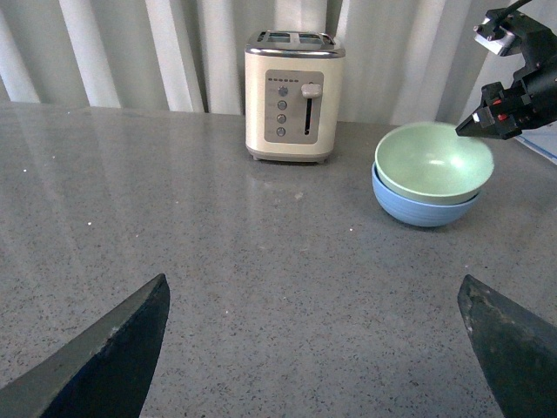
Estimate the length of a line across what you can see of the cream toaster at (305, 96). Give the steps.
Real span: about 14.4 cm
Opposite edges: (246, 94), (339, 98)
Span in pixels = sqrt((339 - 246)^2 + (98 - 94)^2) = 93 px
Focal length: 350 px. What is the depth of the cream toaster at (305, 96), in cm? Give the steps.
Depth = focal length * real span / span in pixels = 350 * 14.4 / 93 = 54.2 cm
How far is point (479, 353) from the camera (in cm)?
9.1
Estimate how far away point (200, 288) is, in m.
0.344
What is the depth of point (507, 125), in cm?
37.8
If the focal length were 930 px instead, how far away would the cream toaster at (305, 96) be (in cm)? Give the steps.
Depth = focal length * real span / span in pixels = 930 * 14.4 / 93 = 144.0 cm
